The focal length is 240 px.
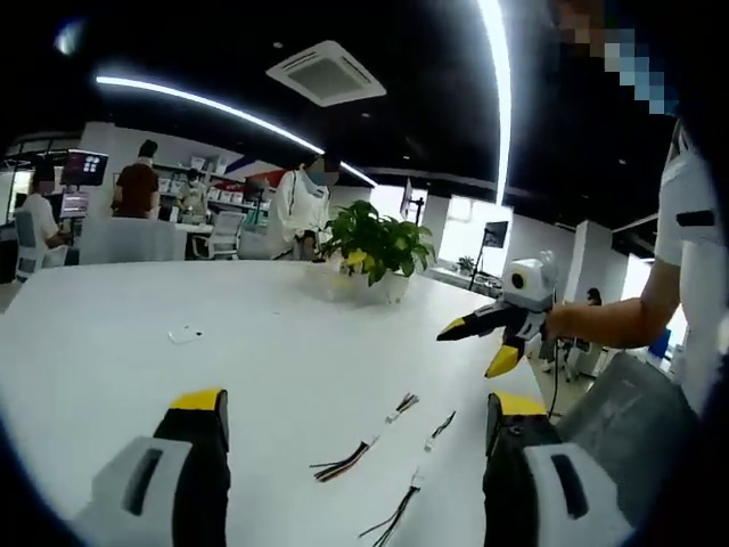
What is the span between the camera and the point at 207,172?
414.8 cm

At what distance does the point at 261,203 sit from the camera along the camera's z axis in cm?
412.6

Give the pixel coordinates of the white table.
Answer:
(137, 342)

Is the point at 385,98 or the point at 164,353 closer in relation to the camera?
the point at 164,353

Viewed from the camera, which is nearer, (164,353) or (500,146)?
(164,353)

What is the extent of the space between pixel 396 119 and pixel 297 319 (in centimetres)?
359.0

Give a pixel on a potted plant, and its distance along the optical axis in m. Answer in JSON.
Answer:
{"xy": [376, 245], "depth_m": 0.718}

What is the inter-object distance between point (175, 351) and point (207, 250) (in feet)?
8.80

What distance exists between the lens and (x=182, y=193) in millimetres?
3099

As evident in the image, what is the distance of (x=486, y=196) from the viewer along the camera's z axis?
15.700ft

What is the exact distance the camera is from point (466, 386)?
0.37 m

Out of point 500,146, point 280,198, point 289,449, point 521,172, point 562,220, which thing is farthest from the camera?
point 562,220

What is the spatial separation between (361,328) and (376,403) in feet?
0.88

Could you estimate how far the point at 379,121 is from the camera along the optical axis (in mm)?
3136

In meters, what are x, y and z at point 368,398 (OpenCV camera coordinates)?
(0.009, 0.156, 0.301)

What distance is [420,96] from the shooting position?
88.23 inches

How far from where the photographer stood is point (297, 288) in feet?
2.53

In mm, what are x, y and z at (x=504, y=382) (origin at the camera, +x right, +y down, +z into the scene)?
(286, 199, 394)

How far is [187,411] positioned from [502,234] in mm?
3126
